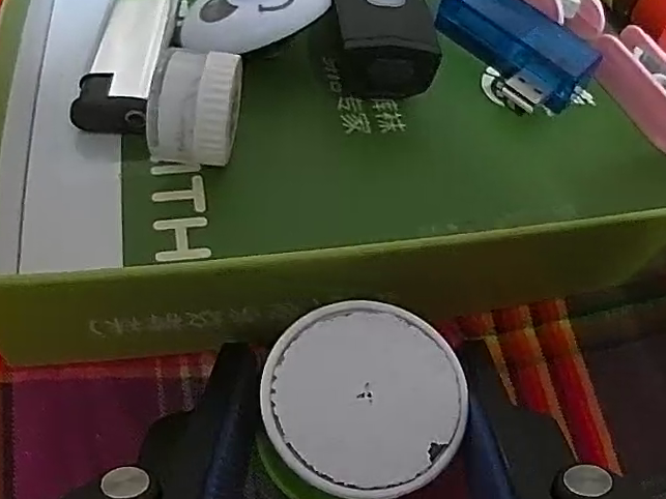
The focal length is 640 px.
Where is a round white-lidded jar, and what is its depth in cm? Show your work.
Pixel: (364, 401)
Edges: (259, 402), (468, 402)
Span in the image = 468 - 259 = 209 px
Physical span ≈ 3.4 cm
Depth = focal length * physical span / span in the image = 640 * 3.4 / 209 = 10.4 cm
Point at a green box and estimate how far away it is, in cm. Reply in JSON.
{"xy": [245, 311], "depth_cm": 11.4}
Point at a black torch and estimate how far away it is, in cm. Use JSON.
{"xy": [379, 8], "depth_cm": 17.1}
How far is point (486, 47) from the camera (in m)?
0.194
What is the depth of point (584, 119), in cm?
19.0
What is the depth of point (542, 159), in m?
0.176
